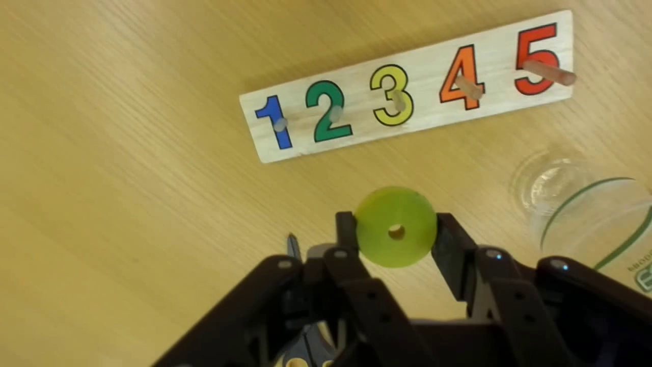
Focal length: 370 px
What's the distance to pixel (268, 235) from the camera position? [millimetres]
328
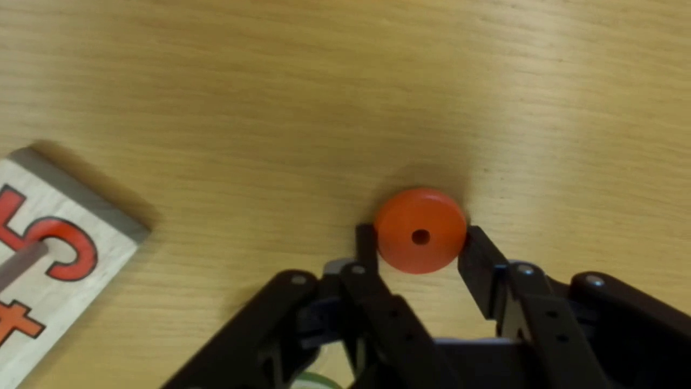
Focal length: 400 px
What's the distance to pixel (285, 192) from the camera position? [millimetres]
161
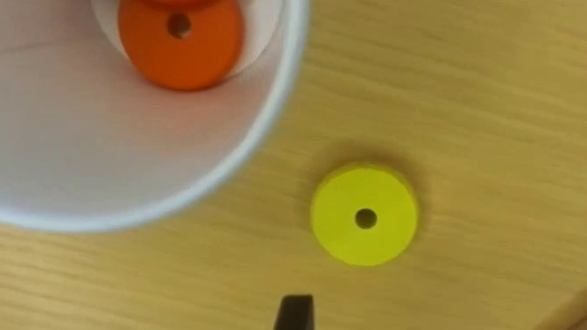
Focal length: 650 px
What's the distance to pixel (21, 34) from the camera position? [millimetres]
177
